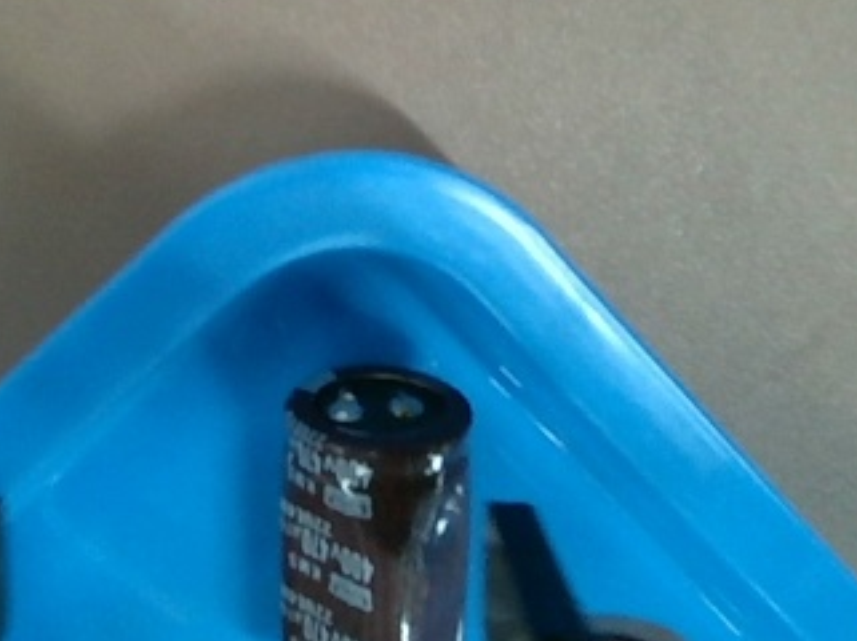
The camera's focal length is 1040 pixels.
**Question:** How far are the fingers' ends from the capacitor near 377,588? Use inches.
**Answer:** 1.1 in away.

